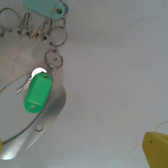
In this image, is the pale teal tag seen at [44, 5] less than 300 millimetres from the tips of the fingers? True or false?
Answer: true
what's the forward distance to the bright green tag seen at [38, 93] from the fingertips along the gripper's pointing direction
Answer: It's 72 millimetres.
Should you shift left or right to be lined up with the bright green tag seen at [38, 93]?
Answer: Hmm, left.
